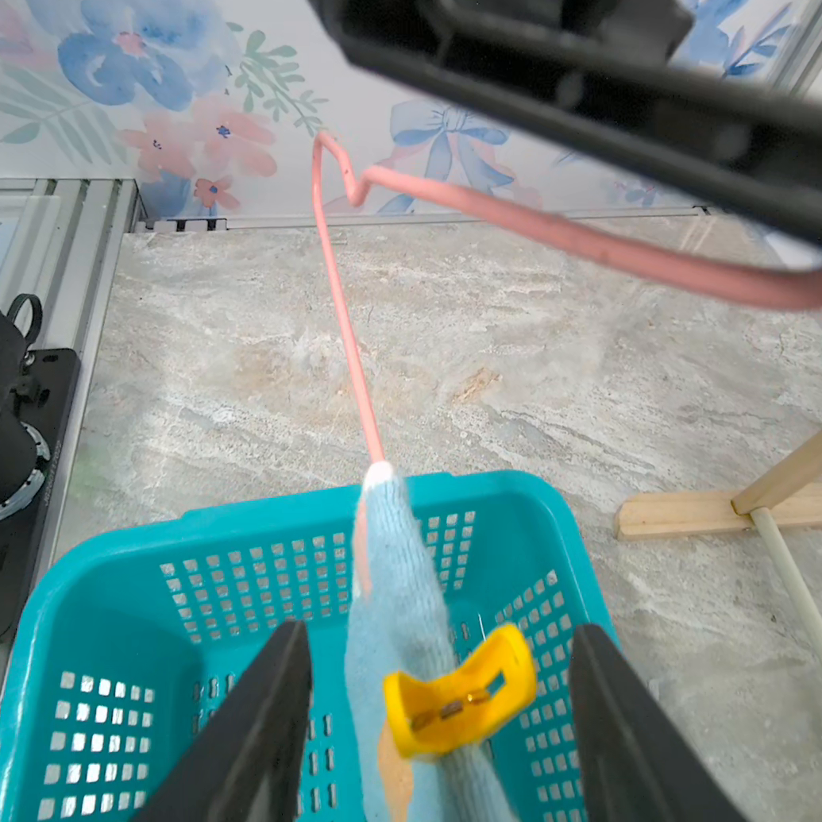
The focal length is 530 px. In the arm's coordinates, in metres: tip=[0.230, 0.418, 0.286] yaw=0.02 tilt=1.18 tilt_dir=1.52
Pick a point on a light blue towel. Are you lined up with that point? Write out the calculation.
Light blue towel: pixel (393, 569)
Spot straight below the gripper: (374, 776)
Offset right in the image ≈ -0.010 m, after correcting for the viewing angle (in raw pixels, the point is right of the landing spot)
Offset up in the image ≈ 0.025 m
Image right, in the arm's axes = (cos(yaw), sin(yaw)) = (cos(0.02), sin(0.02)) = (1.000, 0.020)
Image up, in the arm's axes = (-sin(yaw), cos(yaw)) = (-0.020, 1.000)
Move = offset right · image right + offset up · image up = -0.010 · (1.000, 0.020) + 0.025 · (-0.020, 1.000) = (-0.011, 0.025) m
Target = tip + move = (0.230, 0.418) + (-0.011, 0.025) = (0.219, 0.443) m
Distance to move = √((-0.011)² + 0.025²) = 0.027 m
Lined up (within 0.02 m)? 0.027 ≥ 0.02, so no
